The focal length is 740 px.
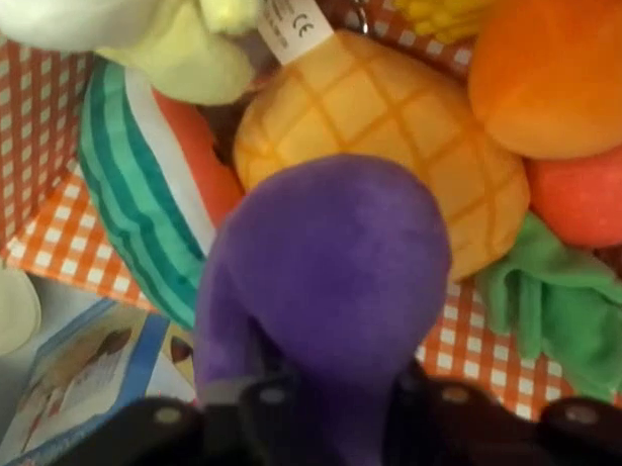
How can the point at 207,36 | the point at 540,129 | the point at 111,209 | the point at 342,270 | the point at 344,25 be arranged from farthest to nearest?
the point at 344,25 > the point at 111,209 > the point at 540,129 > the point at 207,36 > the point at 342,270

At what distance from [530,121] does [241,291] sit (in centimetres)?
11.9

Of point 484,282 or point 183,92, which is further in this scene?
point 484,282

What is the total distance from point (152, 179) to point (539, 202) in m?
0.134

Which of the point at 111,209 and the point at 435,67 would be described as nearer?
the point at 111,209

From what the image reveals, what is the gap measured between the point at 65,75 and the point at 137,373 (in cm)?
14.3

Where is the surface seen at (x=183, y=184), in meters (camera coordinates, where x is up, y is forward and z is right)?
(0.016, 0.242, -0.042)

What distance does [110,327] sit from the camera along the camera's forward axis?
0.389 m

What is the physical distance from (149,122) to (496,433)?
0.521ft

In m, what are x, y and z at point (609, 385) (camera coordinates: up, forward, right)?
(-0.055, 0.286, 0.104)

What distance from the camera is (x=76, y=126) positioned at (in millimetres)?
272

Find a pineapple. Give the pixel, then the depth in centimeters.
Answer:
[389,136], 23.9 centimeters

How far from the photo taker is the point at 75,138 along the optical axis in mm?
275

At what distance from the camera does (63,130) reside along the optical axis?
0.867ft

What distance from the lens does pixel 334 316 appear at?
0.139 meters

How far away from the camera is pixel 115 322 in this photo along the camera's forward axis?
1.271 feet

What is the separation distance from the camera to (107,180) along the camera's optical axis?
24.8cm

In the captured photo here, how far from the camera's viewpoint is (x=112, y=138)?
0.245 meters

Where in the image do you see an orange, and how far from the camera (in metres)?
(576, 57), 0.221 metres
